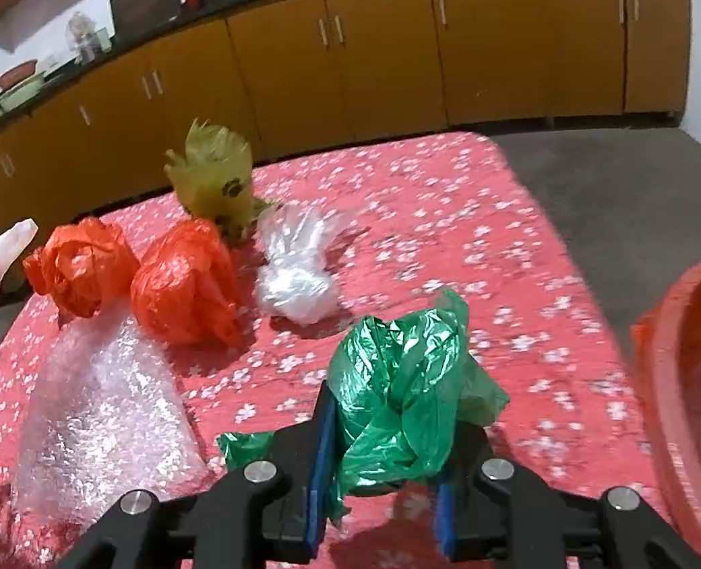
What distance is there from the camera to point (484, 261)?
0.264m

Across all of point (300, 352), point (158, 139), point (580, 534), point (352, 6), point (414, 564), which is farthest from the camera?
point (158, 139)

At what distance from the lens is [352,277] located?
282 mm

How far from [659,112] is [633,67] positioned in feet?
1.191

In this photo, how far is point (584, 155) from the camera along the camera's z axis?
4.337 ft

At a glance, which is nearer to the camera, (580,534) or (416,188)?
(580,534)

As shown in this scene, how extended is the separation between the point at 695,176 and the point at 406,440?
65.63 inches

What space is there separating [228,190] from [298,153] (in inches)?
57.90

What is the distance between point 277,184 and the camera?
0.426 meters

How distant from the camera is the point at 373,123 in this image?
61.21 inches

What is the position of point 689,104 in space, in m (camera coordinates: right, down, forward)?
(1.509, -0.829, 1.269)

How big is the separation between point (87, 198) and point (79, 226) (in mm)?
1965

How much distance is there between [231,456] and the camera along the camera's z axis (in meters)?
0.113

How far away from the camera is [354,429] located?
96mm

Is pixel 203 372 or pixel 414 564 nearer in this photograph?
pixel 414 564

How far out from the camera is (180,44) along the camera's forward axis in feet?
4.359

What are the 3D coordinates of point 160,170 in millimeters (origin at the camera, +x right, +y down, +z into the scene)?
(-866, -513, 1696)

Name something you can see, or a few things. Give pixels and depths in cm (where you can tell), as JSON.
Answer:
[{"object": "green plastic bag", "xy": [402, 388], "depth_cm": 9.2}, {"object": "clear knotted bag", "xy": [294, 267]}, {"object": "olive-yellow bag", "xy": [213, 173], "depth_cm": 26.0}]
